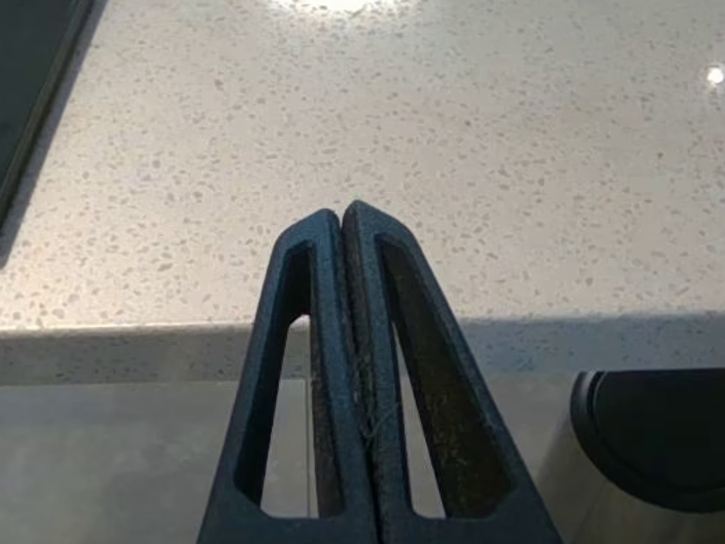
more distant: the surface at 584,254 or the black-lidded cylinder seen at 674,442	the black-lidded cylinder seen at 674,442
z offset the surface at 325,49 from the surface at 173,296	10 cm
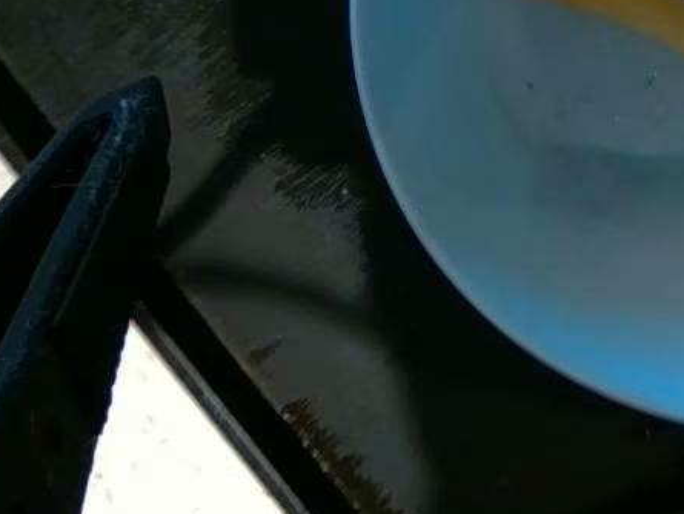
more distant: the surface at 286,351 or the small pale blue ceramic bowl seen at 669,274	the surface at 286,351
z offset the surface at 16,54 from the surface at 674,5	4 cm
